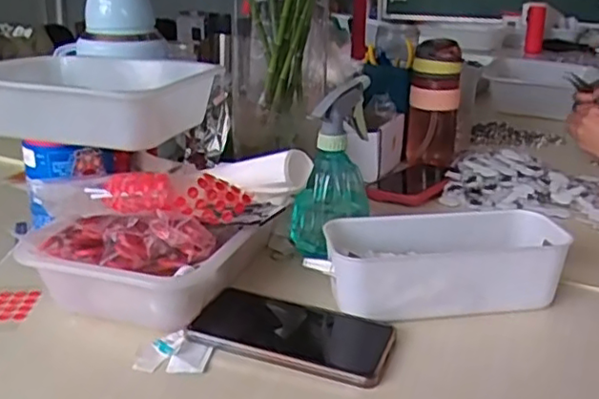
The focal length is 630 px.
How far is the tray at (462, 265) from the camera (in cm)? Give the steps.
Opposite edges: (329, 273), (566, 260)
True span ≈ 22.0 cm
Span in pixels = sqrt((566 - 329)^2 + (273 - 260)^2) = 237 px
Depth = focal length * true span / span in pixels = 630 * 22.0 / 237 = 58.5 cm
